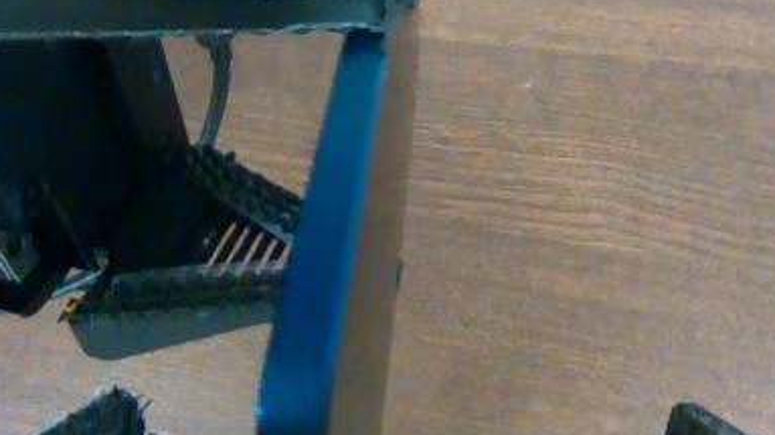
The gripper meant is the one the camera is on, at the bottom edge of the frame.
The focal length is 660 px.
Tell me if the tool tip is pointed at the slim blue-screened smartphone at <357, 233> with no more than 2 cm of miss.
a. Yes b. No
b
